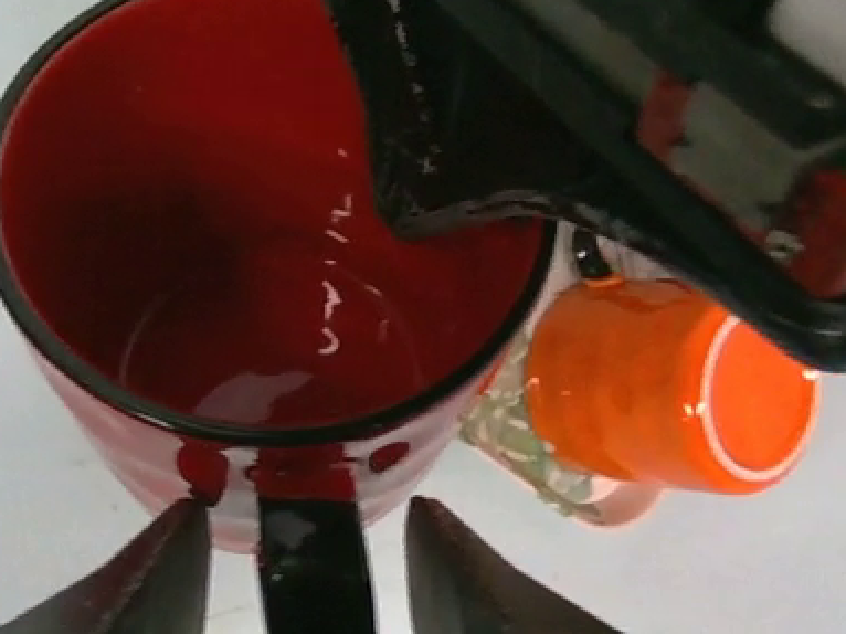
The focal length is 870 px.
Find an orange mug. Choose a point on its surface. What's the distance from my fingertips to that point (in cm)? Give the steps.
Where the fingertips would meet: pixel (305, 516), depth ≈ 14.9 cm
Orange mug: pixel (652, 389), depth ≈ 31.8 cm
Ahead = object depth − fingertip depth = 31.8 − 14.9 = 16.9 cm
Right of the fingertips ≈ 12.7 cm
Down from the fingertips ≈ -2.7 cm
Distance = √(ahead² + right² + down²) = √(16.9² + 12.7² + (-2.7)²) = 21.3 cm
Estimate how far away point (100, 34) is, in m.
0.143
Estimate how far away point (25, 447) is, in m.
0.291
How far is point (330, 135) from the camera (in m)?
0.171
